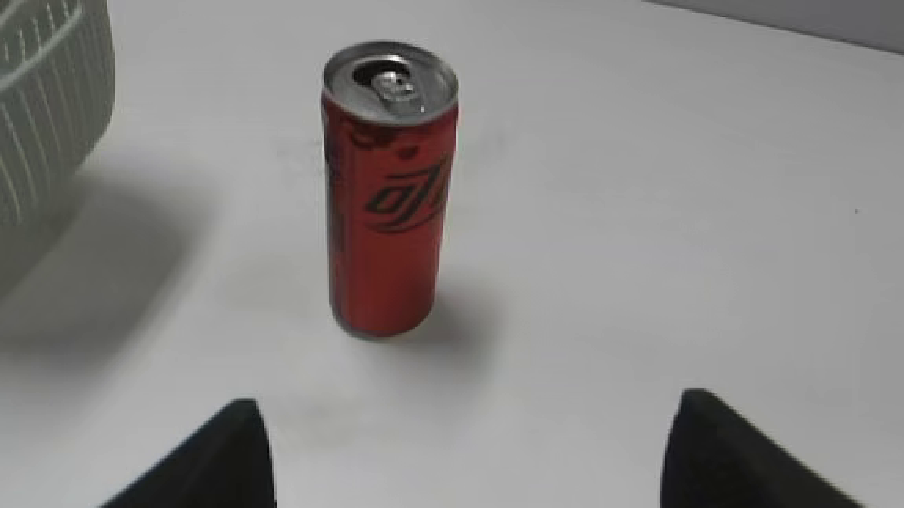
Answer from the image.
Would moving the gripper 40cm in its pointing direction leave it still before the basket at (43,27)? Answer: No.
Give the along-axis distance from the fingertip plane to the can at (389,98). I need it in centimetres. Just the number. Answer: 19.9
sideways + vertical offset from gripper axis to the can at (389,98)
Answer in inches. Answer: left: 1.1; up: 0.8
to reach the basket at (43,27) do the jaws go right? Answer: No.
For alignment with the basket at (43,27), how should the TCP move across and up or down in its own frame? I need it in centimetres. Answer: left: 16.7; up: 4.3
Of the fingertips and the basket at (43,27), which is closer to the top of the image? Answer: The basket at (43,27).
